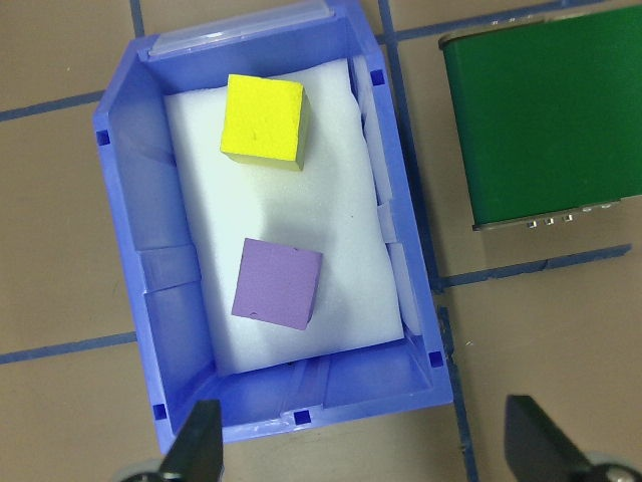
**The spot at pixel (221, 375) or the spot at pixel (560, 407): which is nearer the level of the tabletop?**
the spot at pixel (560, 407)

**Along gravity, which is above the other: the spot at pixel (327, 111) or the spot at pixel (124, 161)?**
the spot at pixel (124, 161)

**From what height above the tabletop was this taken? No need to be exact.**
18 inches

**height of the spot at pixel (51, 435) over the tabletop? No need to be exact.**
0 inches

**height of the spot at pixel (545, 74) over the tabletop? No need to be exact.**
3 inches

